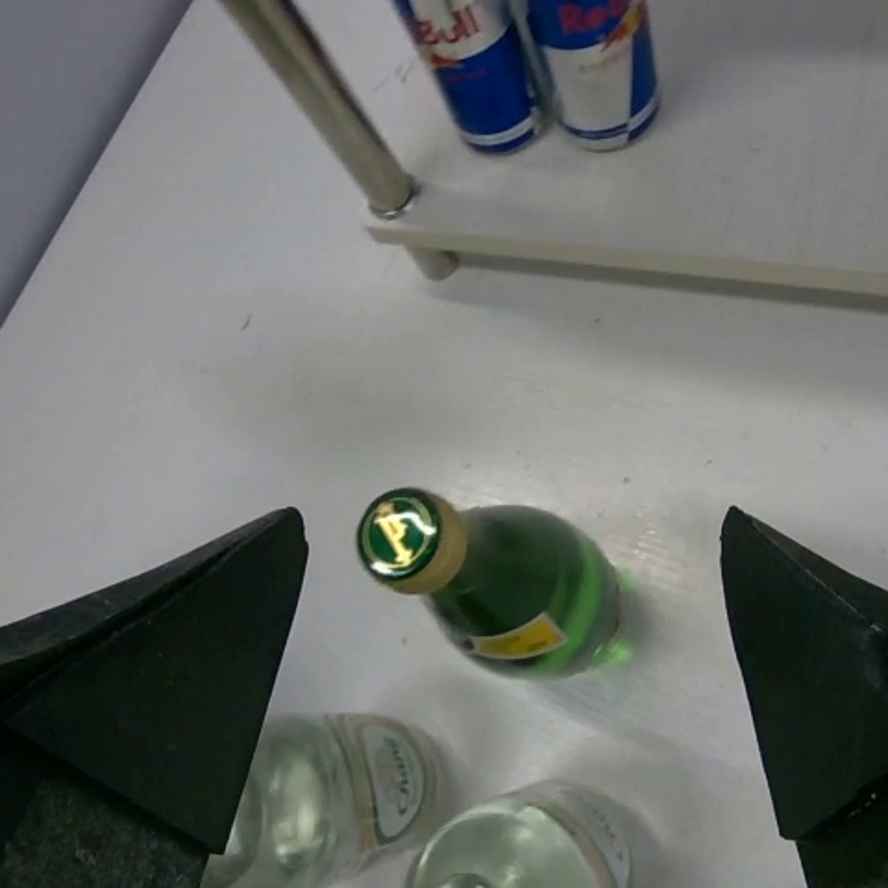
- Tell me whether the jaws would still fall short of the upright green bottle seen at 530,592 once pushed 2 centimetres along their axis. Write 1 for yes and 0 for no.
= 1
